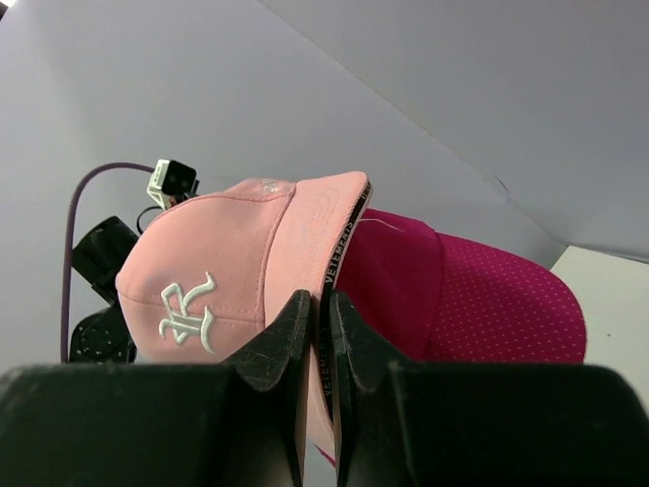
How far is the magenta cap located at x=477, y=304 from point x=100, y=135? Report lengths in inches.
24.6
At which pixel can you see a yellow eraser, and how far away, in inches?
not in view
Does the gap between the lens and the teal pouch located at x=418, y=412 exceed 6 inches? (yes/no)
teal pouch not visible
